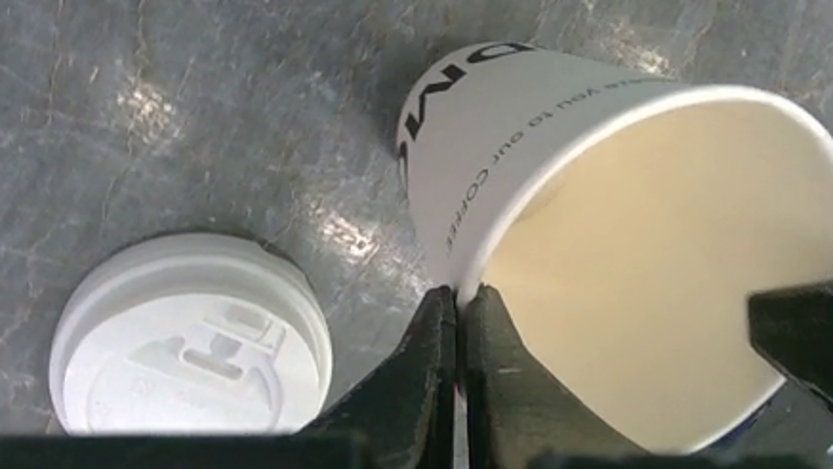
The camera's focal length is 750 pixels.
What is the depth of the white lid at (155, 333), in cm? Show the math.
Physical size ≈ 8.2 cm
Endpoints: (56, 333), (326, 333)
Size in pixels = 326 - 56 = 270 px
Distance from the camera = focal length · physical size / size in pixels = 750 · 8.2 / 270 = 22.8 cm
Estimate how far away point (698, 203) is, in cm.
18.7
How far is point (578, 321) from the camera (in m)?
0.200
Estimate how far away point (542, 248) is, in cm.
22.2
